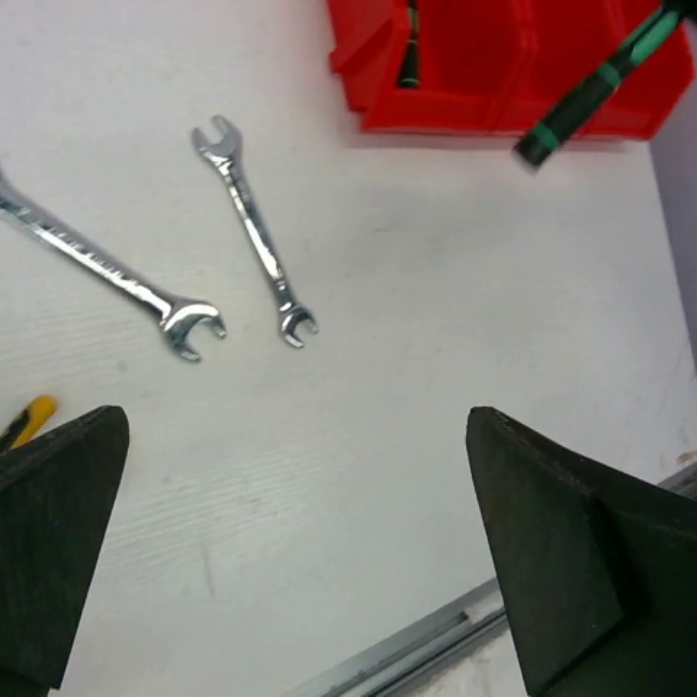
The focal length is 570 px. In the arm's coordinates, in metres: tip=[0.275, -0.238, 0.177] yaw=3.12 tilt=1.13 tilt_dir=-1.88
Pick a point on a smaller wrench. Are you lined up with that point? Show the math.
Smaller wrench: pixel (260, 238)
Going straight down, the gripper lands at: (133, 436)
Error right in the picture ≈ 0.071 m
Error up in the picture ≈ 0.124 m
Picture right, in the arm's axes = (cos(yaw), sin(yaw)) = (cos(3.12), sin(3.12)) = (-1.000, 0.022)
Picture up, in the arm's axes = (-sin(yaw), cos(yaw)) = (-0.022, -1.000)
Move = error right × picture right + error up × picture up = 0.071 × (-1.000, 0.022) + 0.124 × (-0.022, -1.000) = (-0.074, -0.122) m
Target = tip + move = (0.275, -0.238) + (-0.074, -0.122) = (0.201, -0.360) m
Distance to move = √((-0.074)² + (-0.122)²) = 0.143 m
Lined up (within 0.02 m)? 0.143 ≥ 0.02, so no
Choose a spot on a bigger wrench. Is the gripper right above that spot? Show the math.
Bigger wrench: pixel (68, 247)
Going straight down, the gripper lands at: (133, 436)
Error right in the picture ≈ -0.039 m
Error up in the picture ≈ 0.097 m
Picture right, in the arm's axes = (cos(yaw), sin(yaw)) = (cos(3.12), sin(3.12)) = (-1.000, 0.022)
Picture up, in the arm's axes = (-sin(yaw), cos(yaw)) = (-0.022, -1.000)
Move = error right × picture right + error up × picture up = -0.039 × (-1.000, 0.022) + 0.097 × (-0.022, -1.000) = (0.037, -0.098) m
Target = tip + move = (0.275, -0.238) + (0.037, -0.098) = (0.312, -0.336) m
Distance to move = √(0.037² + (-0.098)²) = 0.105 m
Lined up (within 0.02 m)? 0.105 ≥ 0.02, so no
